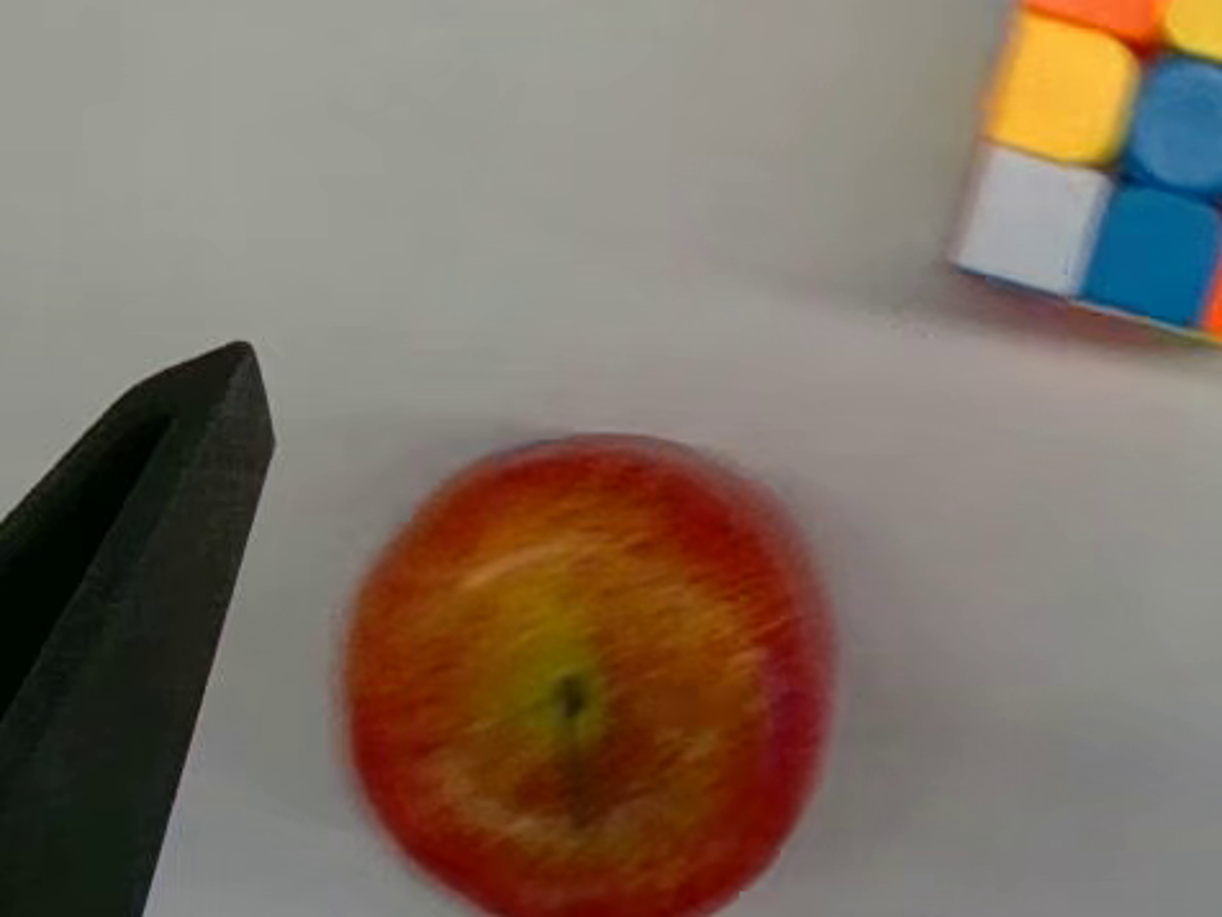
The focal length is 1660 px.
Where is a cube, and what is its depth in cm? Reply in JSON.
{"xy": [1213, 52], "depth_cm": 24.7}
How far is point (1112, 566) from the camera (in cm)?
32.5
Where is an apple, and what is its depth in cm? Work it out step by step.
Position in the image: (586, 669)
Edge pixels: (345, 690), (830, 690)
Span in pixels = 830 − 345 = 485 px
Real span ≈ 7.6 cm
Depth = focal length × real span / span in pixels = 1660 × 7.6 / 485 = 26.0 cm
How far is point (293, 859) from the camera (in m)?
0.340
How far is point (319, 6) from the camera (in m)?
0.329
